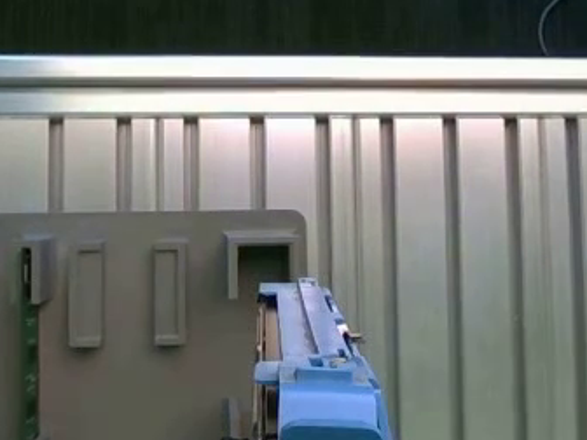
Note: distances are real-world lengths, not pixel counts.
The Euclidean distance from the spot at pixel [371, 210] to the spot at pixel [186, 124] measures 12.3 cm.
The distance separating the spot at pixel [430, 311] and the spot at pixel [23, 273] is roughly 23.7 cm.
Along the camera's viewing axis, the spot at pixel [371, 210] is 42.2 cm out.
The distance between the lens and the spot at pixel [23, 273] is 37.4 cm.
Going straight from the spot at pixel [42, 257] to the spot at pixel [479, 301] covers 25.8 cm.
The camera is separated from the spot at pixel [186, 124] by 40.8 cm.
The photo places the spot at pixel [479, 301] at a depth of 43.1 cm.
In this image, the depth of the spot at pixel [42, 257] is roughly 37.6 cm.
